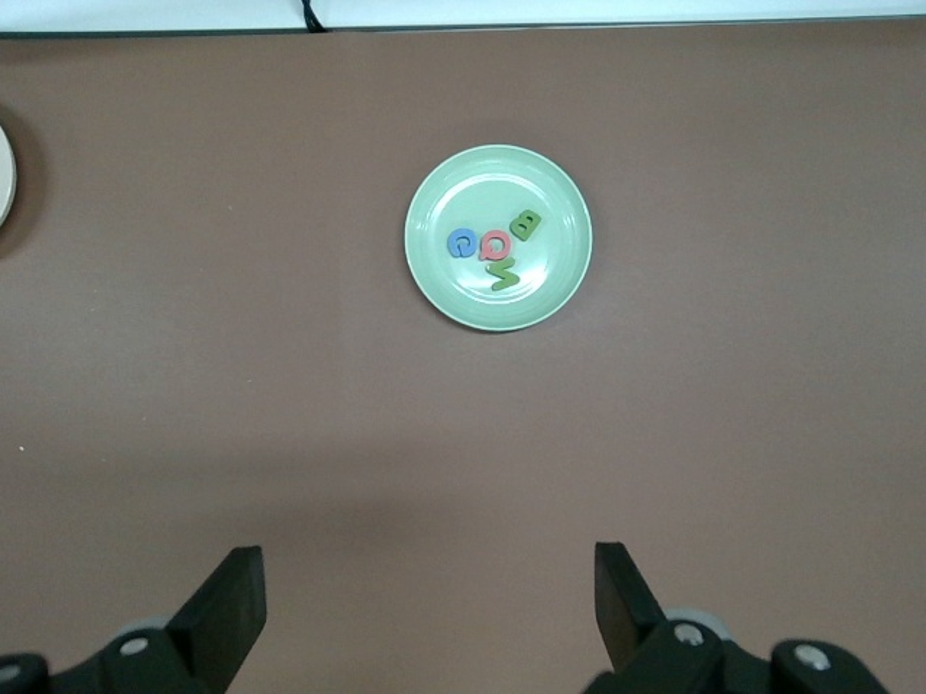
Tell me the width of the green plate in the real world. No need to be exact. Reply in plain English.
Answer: About 20 centimeters, judging by the image.
